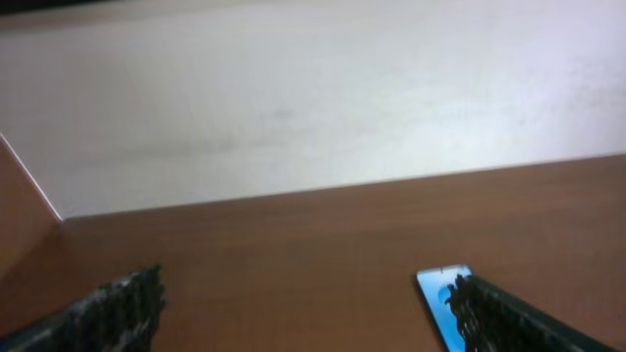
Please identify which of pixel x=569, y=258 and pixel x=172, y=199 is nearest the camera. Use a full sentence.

Comparing how far pixel x=569, y=258 and pixel x=172, y=199 are from the camera, the nearer is pixel x=569, y=258.

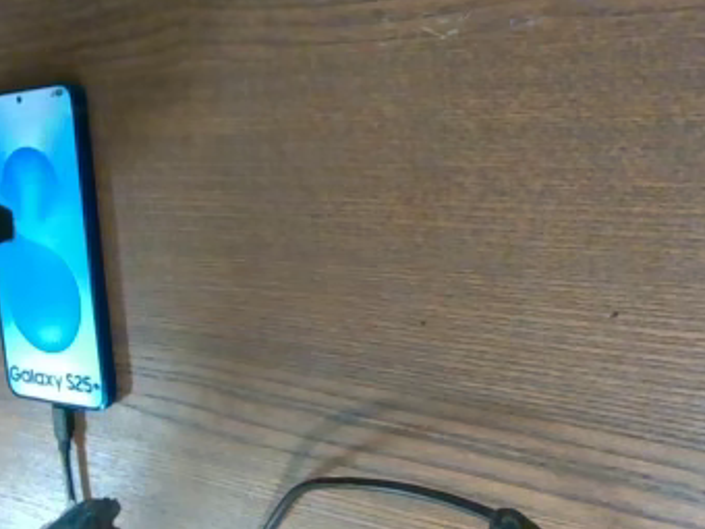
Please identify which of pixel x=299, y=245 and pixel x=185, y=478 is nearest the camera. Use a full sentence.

Comparing how far pixel x=299, y=245 and pixel x=185, y=478 are from the camera, the nearer is pixel x=299, y=245.

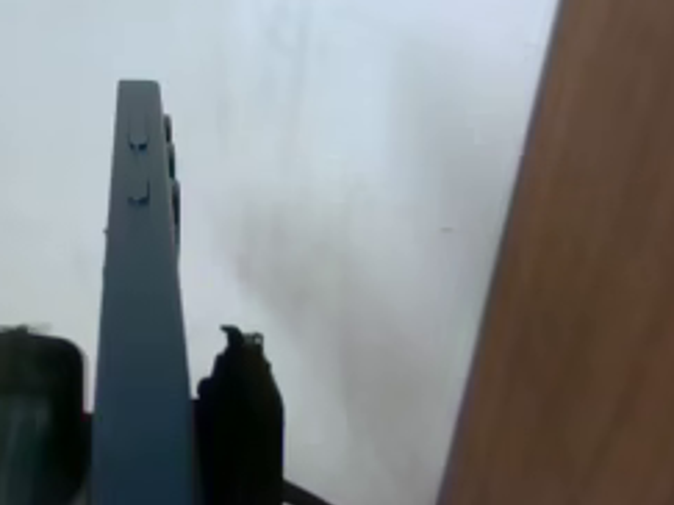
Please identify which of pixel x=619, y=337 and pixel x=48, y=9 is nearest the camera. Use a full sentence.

Comparing how far pixel x=619, y=337 and pixel x=48, y=9 are from the camera, the nearer is pixel x=48, y=9.

